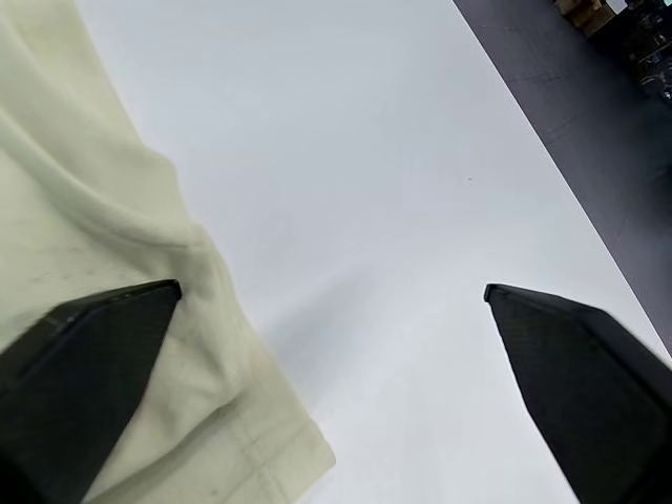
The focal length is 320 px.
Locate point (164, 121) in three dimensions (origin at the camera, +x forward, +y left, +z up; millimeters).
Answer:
(118, 63, 55)

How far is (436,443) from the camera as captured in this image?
0.129m

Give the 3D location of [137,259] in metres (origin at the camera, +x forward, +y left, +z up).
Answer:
(0.096, 0.060, 0.003)

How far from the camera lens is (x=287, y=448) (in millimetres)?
100

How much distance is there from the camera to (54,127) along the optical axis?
96 millimetres

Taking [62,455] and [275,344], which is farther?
[275,344]

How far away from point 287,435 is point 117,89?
0.133m

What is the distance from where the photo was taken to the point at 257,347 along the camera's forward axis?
105 mm

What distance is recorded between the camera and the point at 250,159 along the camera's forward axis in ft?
0.431

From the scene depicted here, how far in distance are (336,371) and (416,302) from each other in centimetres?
5.3

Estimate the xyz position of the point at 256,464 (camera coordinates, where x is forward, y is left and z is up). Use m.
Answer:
(0.094, 0.023, -0.057)

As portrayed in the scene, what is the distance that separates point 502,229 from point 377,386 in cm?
13.6

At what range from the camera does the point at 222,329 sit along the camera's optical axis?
0.323 ft

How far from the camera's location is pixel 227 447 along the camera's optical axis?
91 mm

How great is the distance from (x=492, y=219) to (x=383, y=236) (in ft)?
0.289

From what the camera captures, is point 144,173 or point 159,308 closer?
point 159,308

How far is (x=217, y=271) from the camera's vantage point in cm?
10.4

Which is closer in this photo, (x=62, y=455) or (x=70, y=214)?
(x=62, y=455)

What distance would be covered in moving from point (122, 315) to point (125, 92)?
9.1 centimetres

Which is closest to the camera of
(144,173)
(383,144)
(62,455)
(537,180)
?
(62,455)

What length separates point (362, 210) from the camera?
15.3cm

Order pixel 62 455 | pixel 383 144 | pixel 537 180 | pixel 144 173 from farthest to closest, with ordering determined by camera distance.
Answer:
1. pixel 537 180
2. pixel 383 144
3. pixel 144 173
4. pixel 62 455

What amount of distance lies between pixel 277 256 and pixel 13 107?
0.294 feet
